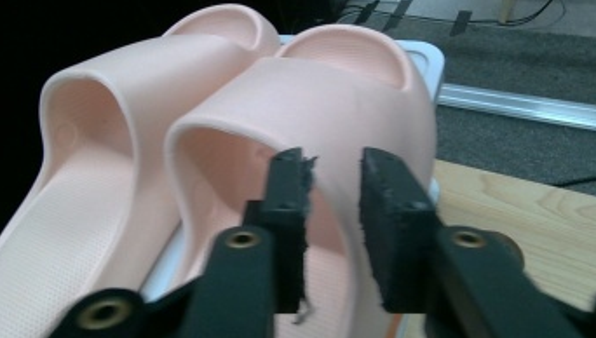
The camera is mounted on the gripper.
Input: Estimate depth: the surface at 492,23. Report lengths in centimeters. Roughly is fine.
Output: 136 cm
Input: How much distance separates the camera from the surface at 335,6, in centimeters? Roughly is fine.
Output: 151 cm
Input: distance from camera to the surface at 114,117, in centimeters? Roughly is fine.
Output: 23 cm
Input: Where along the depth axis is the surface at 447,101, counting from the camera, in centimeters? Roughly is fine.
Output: 122 cm
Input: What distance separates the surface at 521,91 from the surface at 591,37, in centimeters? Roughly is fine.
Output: 32 cm
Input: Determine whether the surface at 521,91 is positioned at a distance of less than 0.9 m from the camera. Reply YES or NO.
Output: NO
